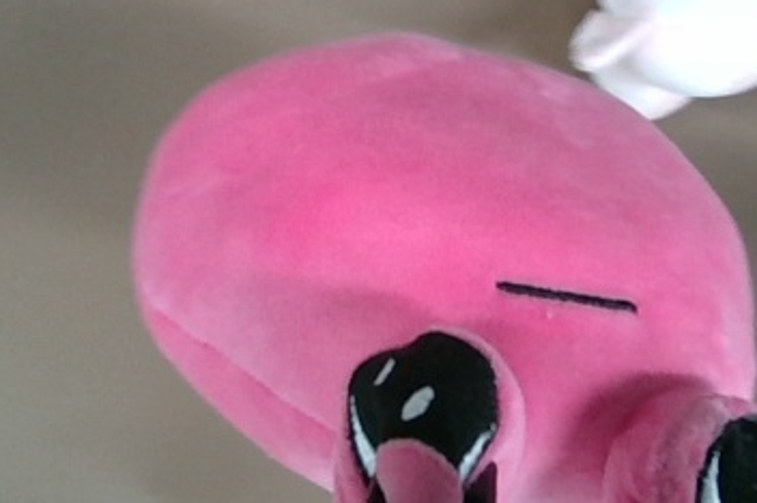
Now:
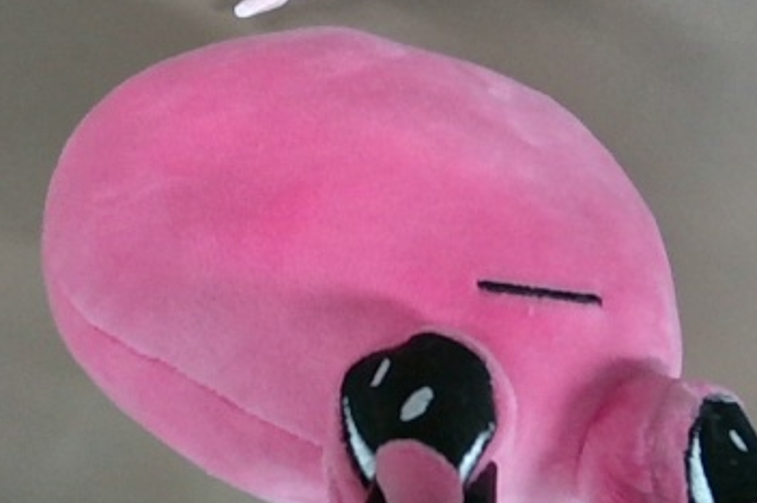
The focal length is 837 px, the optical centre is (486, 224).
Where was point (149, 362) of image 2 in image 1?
moved
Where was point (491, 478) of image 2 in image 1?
on the gripper
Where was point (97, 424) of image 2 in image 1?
hidden
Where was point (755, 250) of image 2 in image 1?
out of view
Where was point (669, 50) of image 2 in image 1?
out of view
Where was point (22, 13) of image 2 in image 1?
hidden
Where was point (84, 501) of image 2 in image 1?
out of view
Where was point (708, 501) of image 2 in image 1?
moved
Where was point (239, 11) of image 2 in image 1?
hidden
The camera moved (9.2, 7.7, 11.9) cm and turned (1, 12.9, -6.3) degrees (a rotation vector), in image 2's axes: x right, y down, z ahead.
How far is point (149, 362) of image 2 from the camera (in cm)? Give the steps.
In image 1: it moved, so can't triangulate
Estimated depth ≈ 19.3 cm
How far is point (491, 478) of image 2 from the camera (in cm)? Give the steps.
In image 1: it moves with the camera, so can't triangulate
Estimated depth ≈ 15.2 cm
